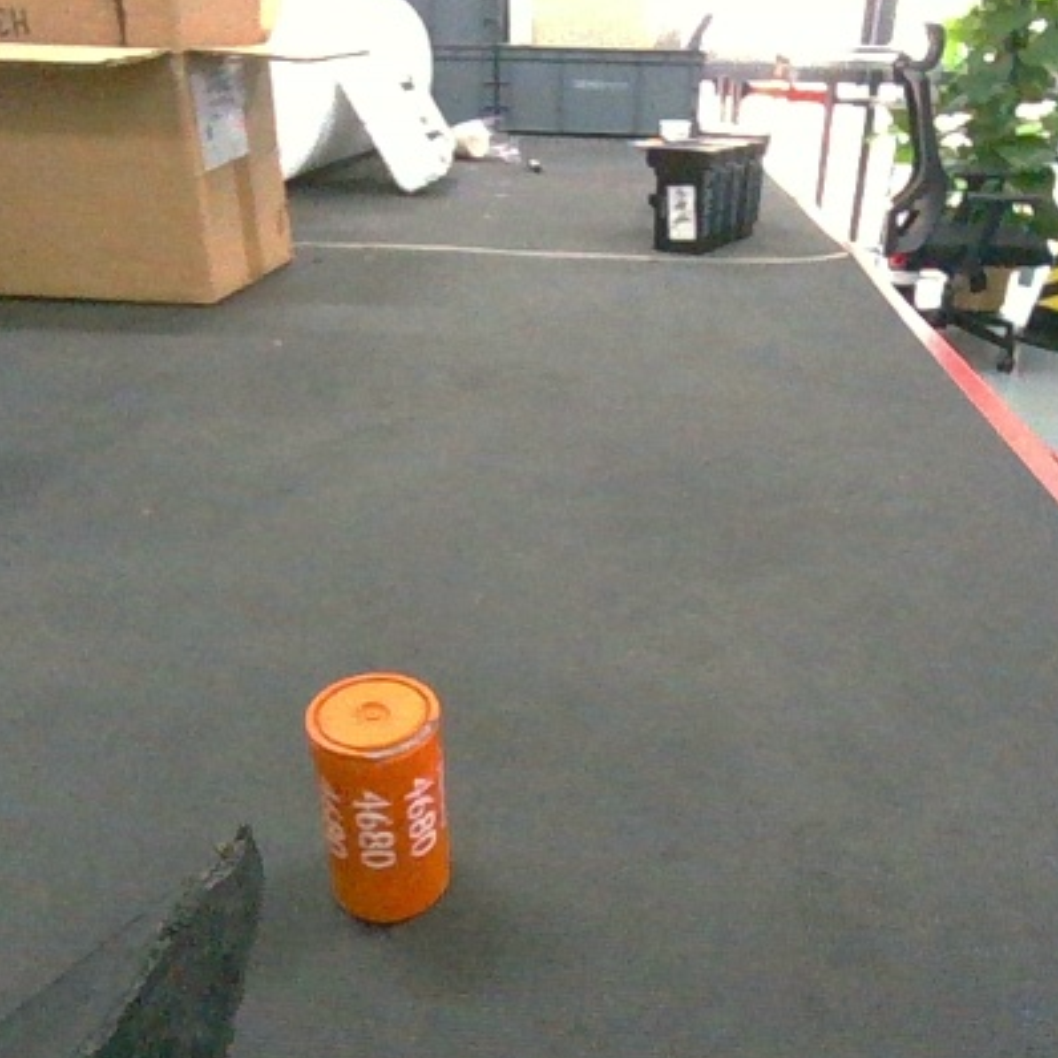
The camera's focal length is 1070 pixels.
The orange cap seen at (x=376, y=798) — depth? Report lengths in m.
0.357 m
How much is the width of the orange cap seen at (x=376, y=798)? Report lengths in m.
0.043 m
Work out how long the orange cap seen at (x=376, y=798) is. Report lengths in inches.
3.6 in
